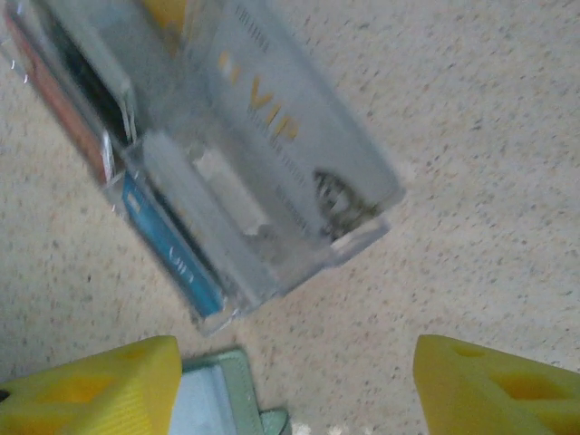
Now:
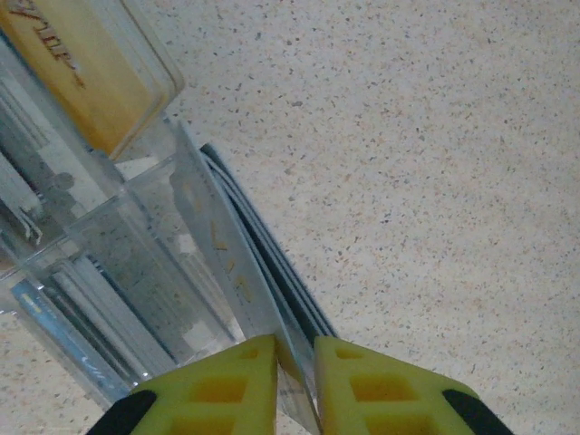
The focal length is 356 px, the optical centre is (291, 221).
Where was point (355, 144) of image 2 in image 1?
[430, 54]
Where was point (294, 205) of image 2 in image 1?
[373, 119]
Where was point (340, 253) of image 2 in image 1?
[429, 163]
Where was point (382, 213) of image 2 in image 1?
[472, 120]
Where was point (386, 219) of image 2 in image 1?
[477, 126]
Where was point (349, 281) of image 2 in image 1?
[443, 192]
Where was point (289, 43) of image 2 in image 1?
out of view
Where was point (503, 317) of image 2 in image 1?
out of view
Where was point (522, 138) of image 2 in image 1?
out of view
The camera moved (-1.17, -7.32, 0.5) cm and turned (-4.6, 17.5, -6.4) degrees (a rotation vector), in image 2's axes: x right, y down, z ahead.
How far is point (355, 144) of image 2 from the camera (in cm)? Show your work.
Match in image 1: (430, 54)
Lens distortion: small
Without the rotation = (430, 54) rotated by (4.6, -17.5, 6.4) degrees = (336, 42)
Parallax in y = 42 − 144 = -102 px
Pixels from centre = 42 − 221 = -179 px
Depth = (focal length × move down − pixels from centre × move ahead) ÷ parallax = (356 × (-7.32) − (-179) × 0.5) ÷ (-102) = (-2605.92 − (-89.5)) ÷ (-102) = -2516.42 ÷ (-102) = 24.7 cm
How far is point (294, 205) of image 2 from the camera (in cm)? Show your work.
Match in image 1: (373, 119)
Lens distortion: small
Without the rotation = (373, 119) rotated by (4.6, -17.5, 6.4) degrees = (276, 94)
Parallax in y = 94 − 205 = -111 px
Pixels from centre = 94 − 221 = -127 px
Depth = (focal length × move down − pixels from centre × move ahead) ÷ parallax = (356 × (-7.32) − (-127) × 0.5) ÷ (-111) = (-2605.92 − (-63.5)) ÷ (-111) = -2542.42 ÷ (-111) = 22.9 cm
